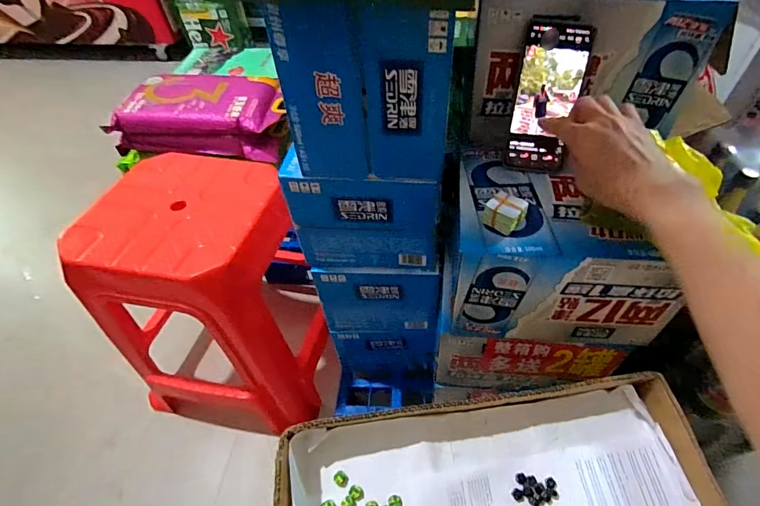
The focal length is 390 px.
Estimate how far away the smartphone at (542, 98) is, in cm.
45.9
